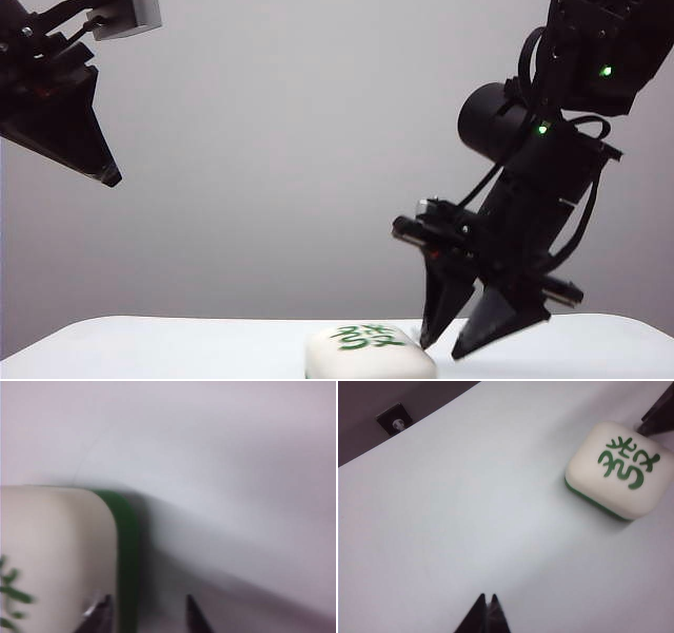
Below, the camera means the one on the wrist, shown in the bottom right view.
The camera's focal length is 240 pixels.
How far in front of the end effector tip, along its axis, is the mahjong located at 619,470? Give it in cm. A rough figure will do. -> 17
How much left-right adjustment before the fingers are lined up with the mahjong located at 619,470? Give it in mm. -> right 119
